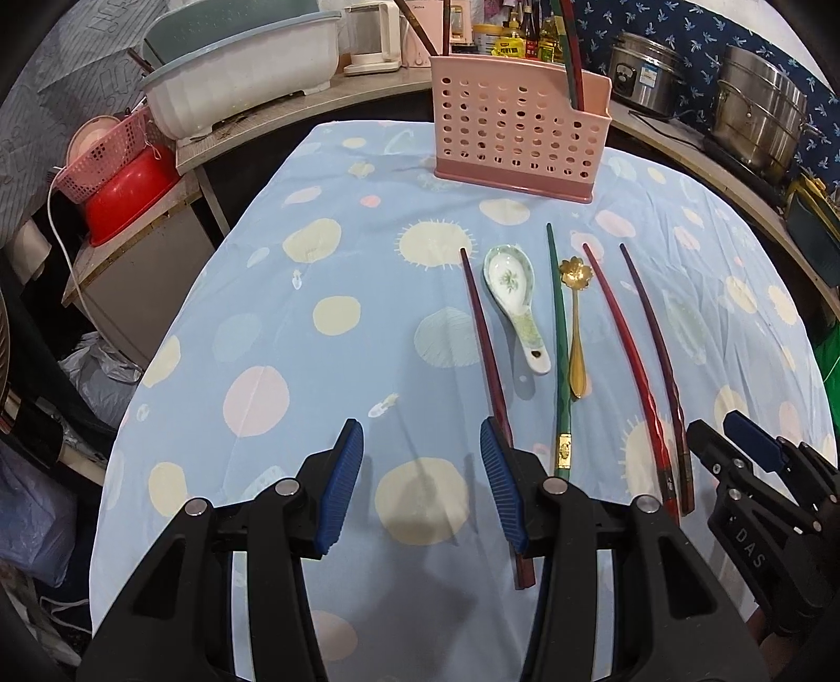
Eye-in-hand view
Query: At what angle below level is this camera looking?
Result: 55 deg.
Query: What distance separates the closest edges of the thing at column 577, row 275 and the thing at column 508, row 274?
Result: 1in.
